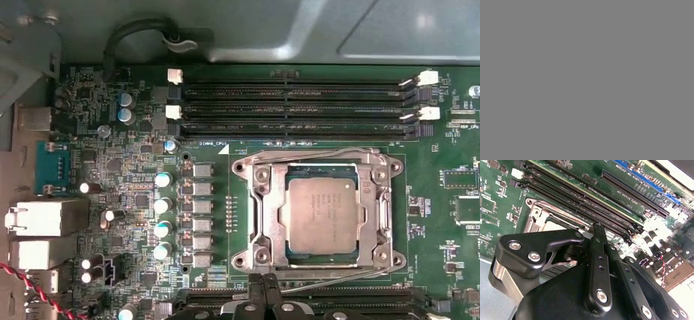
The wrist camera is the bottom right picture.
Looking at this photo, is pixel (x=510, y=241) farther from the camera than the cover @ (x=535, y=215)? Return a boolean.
False

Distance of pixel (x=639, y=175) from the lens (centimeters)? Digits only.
13.4

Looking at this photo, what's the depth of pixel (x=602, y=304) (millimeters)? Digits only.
61

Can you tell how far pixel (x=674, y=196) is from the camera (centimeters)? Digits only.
10.7

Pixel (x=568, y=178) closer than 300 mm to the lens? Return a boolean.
True

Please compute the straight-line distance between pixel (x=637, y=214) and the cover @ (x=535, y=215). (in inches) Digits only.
4.9

